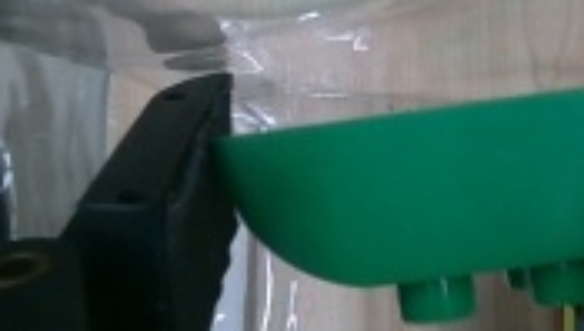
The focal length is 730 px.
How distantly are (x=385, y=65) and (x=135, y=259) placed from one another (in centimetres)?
13.2

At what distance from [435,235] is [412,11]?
12.2cm

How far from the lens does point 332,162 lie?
85mm

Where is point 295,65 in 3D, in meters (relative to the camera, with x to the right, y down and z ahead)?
(0.001, -0.028, 0.201)

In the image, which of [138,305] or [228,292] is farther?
[228,292]

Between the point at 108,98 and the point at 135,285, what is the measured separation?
0.482ft

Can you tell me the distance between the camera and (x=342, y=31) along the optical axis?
19.9 cm

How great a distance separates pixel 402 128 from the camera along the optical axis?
0.084 m

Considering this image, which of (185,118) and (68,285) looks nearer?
(68,285)

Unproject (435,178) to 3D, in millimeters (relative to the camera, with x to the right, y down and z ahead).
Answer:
(17, 1, 84)

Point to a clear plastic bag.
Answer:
(61,5)

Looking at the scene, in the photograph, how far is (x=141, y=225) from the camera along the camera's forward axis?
7.5cm

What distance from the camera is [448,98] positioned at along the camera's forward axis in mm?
192

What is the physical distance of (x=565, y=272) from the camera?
0.087m

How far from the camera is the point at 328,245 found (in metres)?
0.086

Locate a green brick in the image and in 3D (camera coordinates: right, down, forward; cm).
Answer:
[428,188], at (1.6, 0.3, 8.4)

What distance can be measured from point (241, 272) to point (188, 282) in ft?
0.410

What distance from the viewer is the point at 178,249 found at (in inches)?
3.06

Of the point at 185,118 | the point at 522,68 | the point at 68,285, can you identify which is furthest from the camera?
the point at 522,68
